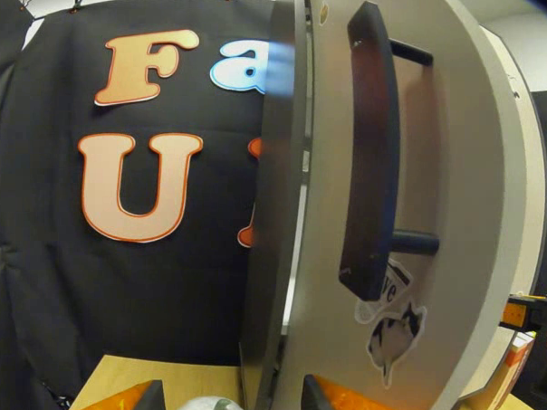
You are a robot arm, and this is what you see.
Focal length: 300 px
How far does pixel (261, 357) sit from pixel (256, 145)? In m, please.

Looks like 0.504 m.

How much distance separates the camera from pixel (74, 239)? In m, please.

Its depth is about 0.561 m.

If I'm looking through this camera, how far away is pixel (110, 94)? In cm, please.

The depth is 59.0 cm.

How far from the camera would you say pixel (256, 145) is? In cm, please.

It's 65.4 cm away.

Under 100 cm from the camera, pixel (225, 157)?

Yes

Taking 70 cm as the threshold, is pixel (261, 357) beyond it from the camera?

No

